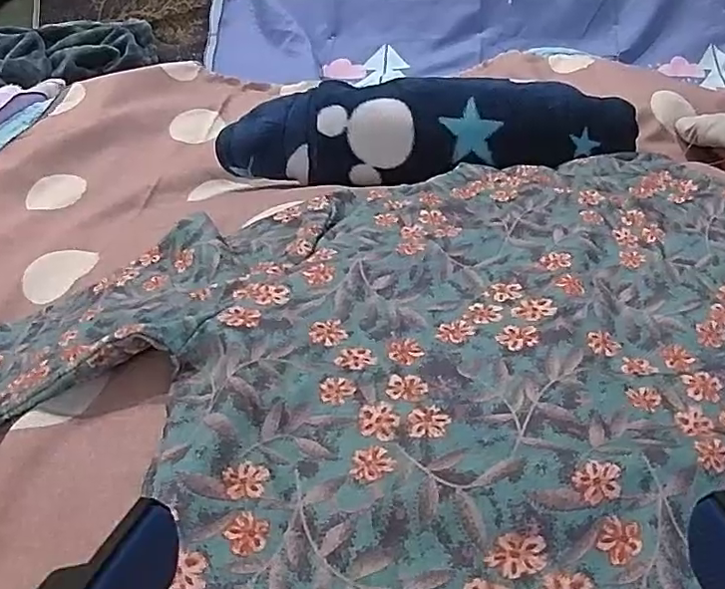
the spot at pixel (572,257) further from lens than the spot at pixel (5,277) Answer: Nope
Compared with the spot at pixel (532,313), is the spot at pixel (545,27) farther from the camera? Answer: Yep
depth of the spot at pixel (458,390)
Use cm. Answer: Its depth is about 26.6 cm.
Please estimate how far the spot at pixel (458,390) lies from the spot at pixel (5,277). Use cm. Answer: 39.7 cm or so.
